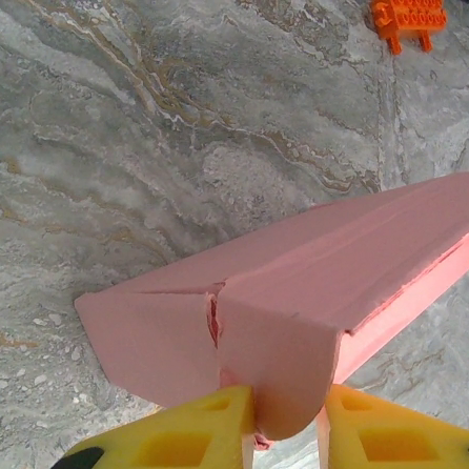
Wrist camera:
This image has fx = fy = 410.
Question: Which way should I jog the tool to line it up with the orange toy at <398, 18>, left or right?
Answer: right

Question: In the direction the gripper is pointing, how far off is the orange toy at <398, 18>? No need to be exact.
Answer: about 33 cm

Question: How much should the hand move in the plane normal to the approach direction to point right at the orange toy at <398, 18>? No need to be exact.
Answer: 9 cm to the right and 10 cm up

